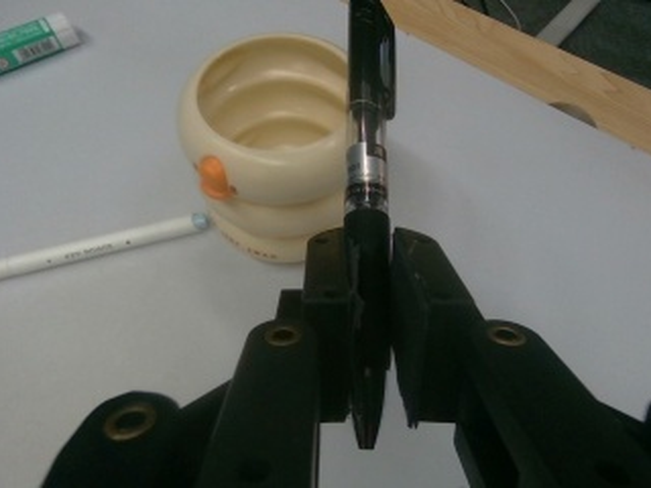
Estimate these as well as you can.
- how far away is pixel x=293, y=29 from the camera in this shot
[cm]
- Approximately 38.4cm
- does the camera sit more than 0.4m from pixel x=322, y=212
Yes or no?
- No
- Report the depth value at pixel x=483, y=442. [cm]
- Approximately 6.6cm
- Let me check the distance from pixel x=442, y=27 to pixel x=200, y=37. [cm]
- Approximately 22.5cm
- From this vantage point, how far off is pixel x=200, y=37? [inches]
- Approximately 14.8in
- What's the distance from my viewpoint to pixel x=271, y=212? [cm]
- Approximately 22.3cm
